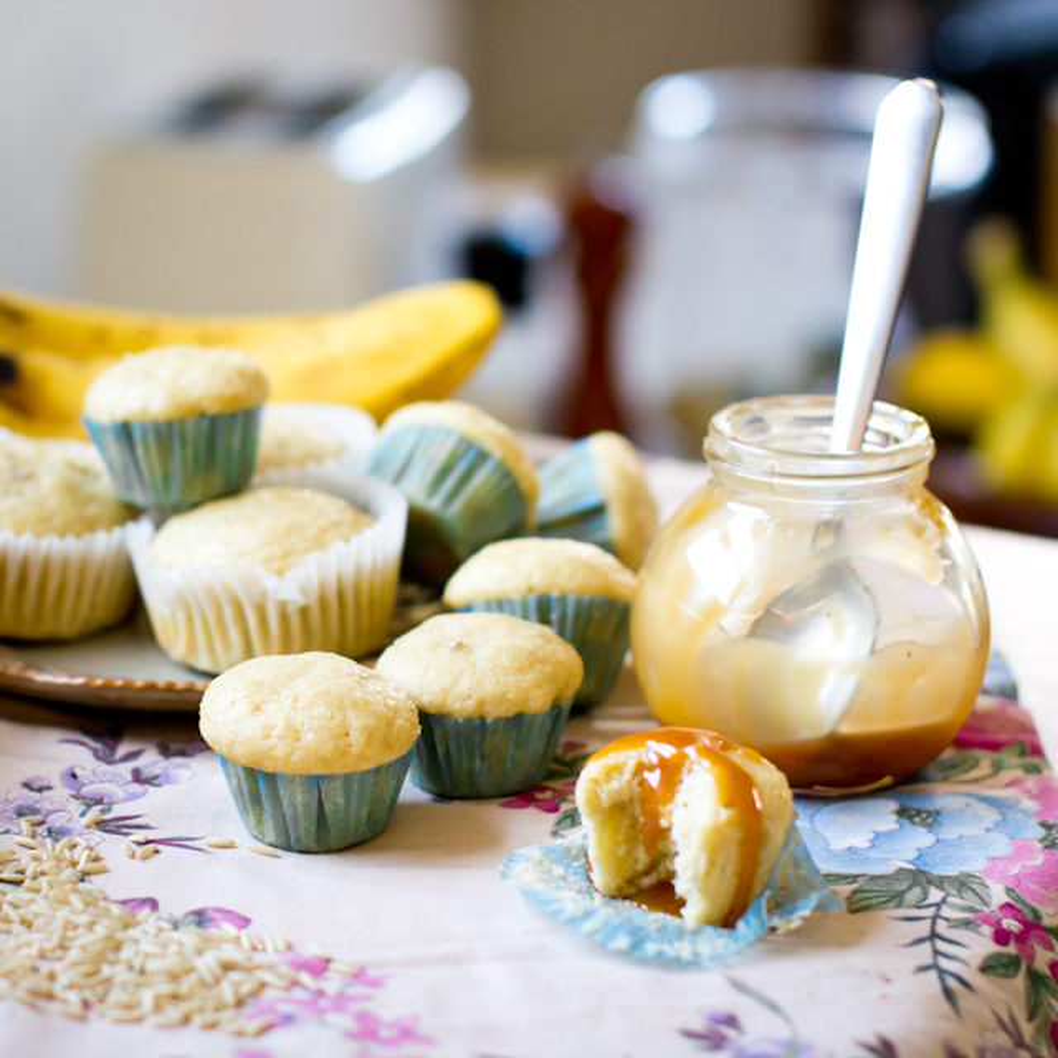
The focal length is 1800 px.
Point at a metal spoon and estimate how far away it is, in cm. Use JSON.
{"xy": [863, 352], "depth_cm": 38.8}
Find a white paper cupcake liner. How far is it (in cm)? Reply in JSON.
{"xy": [288, 602], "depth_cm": 43.7}
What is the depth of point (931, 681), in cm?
38.5
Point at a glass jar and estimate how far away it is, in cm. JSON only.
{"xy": [814, 599], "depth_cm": 38.1}
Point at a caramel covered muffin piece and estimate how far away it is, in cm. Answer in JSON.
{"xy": [683, 822], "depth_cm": 35.0}
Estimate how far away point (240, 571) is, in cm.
43.2
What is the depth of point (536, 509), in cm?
49.3
